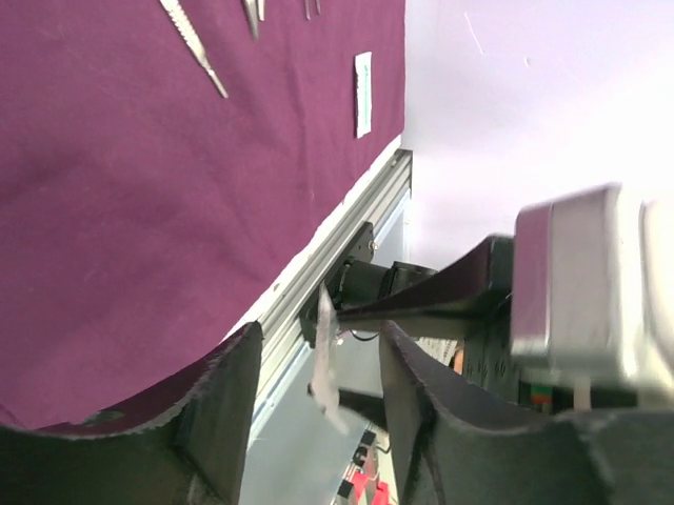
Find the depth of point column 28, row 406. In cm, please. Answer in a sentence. In camera coordinates, point column 28, row 406 has a depth of 21.0 centimeters.
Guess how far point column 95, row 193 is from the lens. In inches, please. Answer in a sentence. Point column 95, row 193 is at a depth of 8.5 inches.
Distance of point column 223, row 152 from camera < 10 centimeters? No
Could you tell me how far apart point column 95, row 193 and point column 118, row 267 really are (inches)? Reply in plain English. Straight-line distance, point column 95, row 193 to point column 118, row 267: 1.8 inches.
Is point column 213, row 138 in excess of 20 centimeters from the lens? Yes
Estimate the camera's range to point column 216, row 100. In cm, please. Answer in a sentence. From the lens, point column 216, row 100 is about 28.0 centimeters away.
